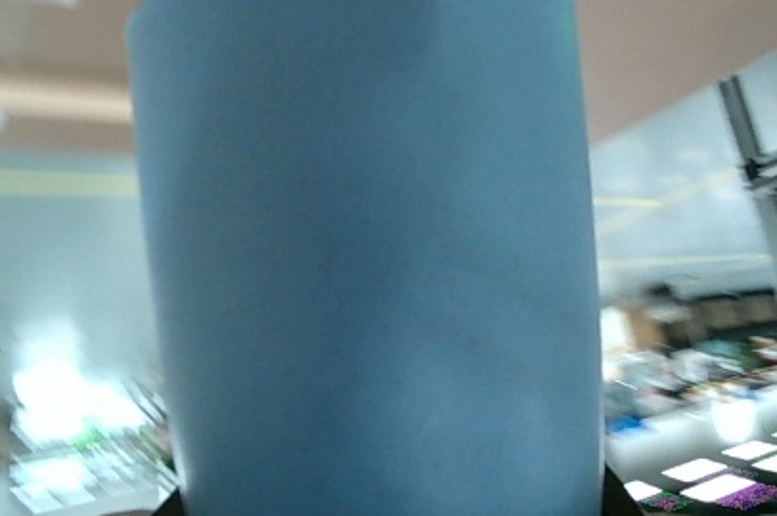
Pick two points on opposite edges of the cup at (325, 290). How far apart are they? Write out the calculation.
True span ≈ 6.7 cm
Edge pixels: (156, 303), (595, 271)
Span in pixels = √((595 - 156)² + (303 - 271)²) = 440 px
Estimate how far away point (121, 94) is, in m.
0.233
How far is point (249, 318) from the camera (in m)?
0.099
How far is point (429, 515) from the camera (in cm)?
9.9
